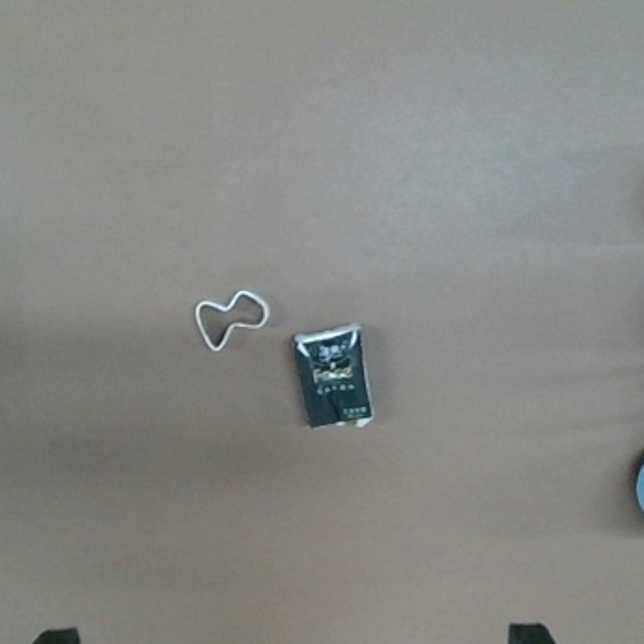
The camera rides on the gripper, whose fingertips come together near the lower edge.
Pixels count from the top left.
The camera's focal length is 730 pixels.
Question: whats the distance to the packet at pixel (340, 379) from the gripper fingers
Give it in centimeters. Roughly is fine.
Answer: 40 centimeters

